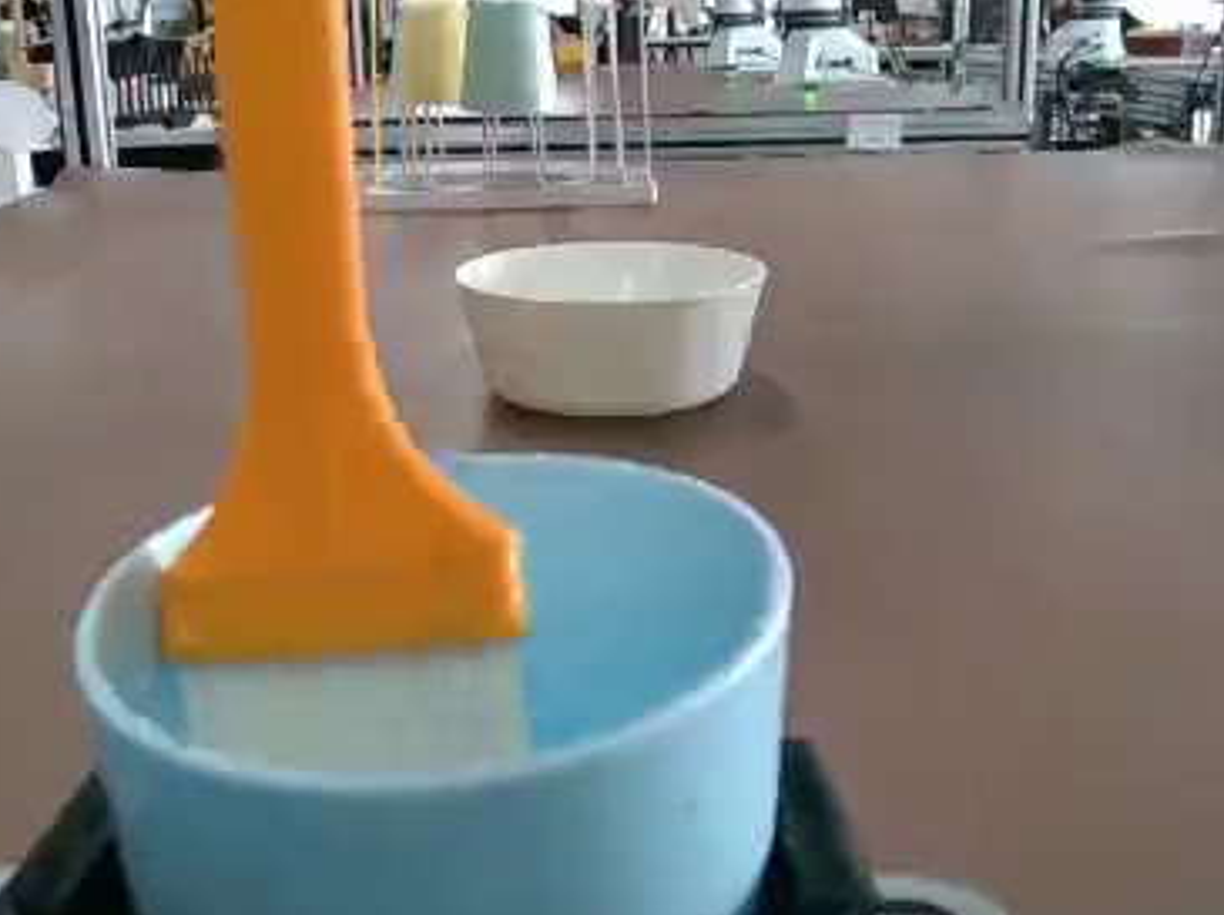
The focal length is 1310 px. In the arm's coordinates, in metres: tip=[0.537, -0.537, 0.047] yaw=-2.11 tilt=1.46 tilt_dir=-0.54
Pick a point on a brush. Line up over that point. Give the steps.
Brush: pixel (326, 343)
Where the gripper would land: (473, 782)
Gap right in the image ~ -0.009 m
Gap up in the image ~ -0.024 m (as if seen from straight overhead; perspective puts the point's pixel above the landing spot)
Image right, in the arm's axes = (cos(yaw), sin(yaw)) = (cos(-2.11), sin(-2.11)) = (-0.513, -0.858)
Image up, in the arm's axes = (-sin(yaw), cos(yaw)) = (0.858, -0.513)
Move = gap right * image right + gap up * image up = -0.009 * (-0.513, -0.858) + (-0.024) * (0.858, -0.513) = (-0.016, 0.020) m
New position = tip + move = (0.537, -0.537) + (-0.016, 0.020) = (0.521, -0.517) m
Length of the move = sqrt((-0.016)**2 + 0.020**2) = 0.026 m
Lined up to begin with (within 0.02 m)? 0.026 >= 0.02, so no
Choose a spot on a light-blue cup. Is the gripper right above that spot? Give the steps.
Light-blue cup: pixel (451, 883)
Where the gripper would land: (473, 782)
Gap right in the image ~ 0.002 m
Gap up in the image ~ -0.050 m
Image right, in the arm's axes = (cos(yaw), sin(yaw)) = (cos(-2.11), sin(-2.11)) = (-0.513, -0.858)
Image up, in the arm's axes = (-sin(yaw), cos(yaw)) = (0.858, -0.513)
Move = gap right * image right + gap up * image up = 0.002 * (-0.513, -0.858) + (-0.050) * (0.858, -0.513) = (-0.044, 0.024) m
New position = tip + move = (0.537, -0.537) + (-0.044, 0.024) = (0.493, -0.513) m
Length of the move = sqrt((-0.044)**2 + 0.024**2) = 0.050 m
Lined up (within 0.02 m)? 0.050 >= 0.02, so no
